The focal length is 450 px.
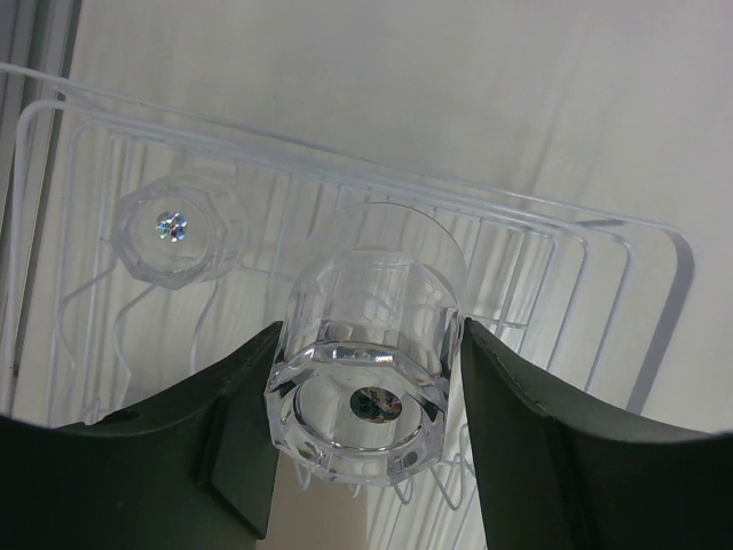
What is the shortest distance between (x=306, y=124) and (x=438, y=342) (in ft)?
0.667

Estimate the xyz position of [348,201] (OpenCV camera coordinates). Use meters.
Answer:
(-0.015, -0.048, 0.290)

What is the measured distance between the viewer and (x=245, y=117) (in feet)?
0.900

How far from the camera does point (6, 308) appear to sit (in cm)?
29.1

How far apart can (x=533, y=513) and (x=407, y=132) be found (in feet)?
0.808

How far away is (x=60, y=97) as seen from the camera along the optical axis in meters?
0.265

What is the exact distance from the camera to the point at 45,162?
0.273 m

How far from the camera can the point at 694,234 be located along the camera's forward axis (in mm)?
311

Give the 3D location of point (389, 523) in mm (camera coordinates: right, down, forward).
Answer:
(14, 194, 348)

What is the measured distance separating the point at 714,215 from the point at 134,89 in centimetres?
39.1

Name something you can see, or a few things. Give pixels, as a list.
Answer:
- clear cup (370,293)

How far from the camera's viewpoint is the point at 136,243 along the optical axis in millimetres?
195

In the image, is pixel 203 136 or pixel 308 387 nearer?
pixel 308 387

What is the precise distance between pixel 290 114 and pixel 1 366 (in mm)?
259

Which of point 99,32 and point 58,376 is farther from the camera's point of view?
point 58,376

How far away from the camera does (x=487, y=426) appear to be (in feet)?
0.352

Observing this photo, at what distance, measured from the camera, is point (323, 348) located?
110 millimetres

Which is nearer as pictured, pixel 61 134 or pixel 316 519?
pixel 316 519
